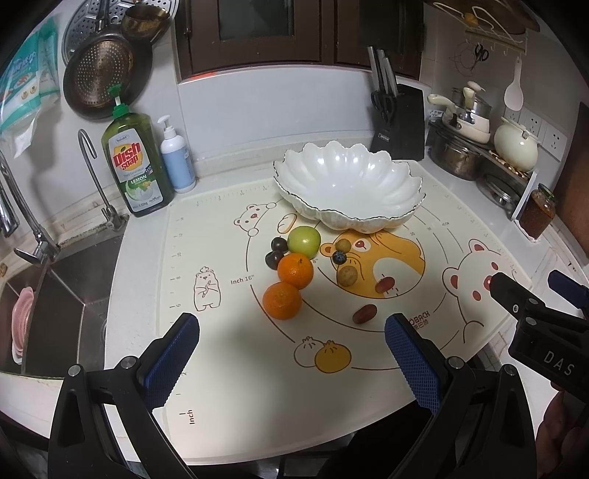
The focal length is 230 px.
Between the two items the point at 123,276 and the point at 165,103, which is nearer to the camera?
the point at 123,276

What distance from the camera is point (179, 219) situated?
41.2cm

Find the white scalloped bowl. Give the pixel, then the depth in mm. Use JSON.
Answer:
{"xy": [346, 184], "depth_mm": 469}

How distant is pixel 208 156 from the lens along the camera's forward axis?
1.657ft

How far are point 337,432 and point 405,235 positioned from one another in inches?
12.94

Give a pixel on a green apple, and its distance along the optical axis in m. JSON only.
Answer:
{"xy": [303, 241], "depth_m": 0.307}

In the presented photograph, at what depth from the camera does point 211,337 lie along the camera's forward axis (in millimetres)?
255

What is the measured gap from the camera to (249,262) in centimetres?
33.4

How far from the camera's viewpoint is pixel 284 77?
16.62 inches

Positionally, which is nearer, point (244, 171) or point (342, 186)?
point (342, 186)

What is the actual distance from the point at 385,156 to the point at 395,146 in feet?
0.41

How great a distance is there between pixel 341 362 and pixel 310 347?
4.1cm

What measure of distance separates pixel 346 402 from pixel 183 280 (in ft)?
0.91

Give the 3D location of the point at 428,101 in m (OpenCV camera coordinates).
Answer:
(0.346, -0.376, 0.402)

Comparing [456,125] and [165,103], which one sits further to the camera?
[456,125]

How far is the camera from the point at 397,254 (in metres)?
0.34

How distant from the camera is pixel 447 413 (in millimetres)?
41

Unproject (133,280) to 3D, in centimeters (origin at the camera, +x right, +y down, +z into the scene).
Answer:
(-26.6, 5.1, 31.1)

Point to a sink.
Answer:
[55,294]

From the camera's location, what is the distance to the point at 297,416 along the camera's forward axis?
192mm

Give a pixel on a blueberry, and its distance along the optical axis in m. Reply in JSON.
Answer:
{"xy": [339, 257], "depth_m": 0.322}
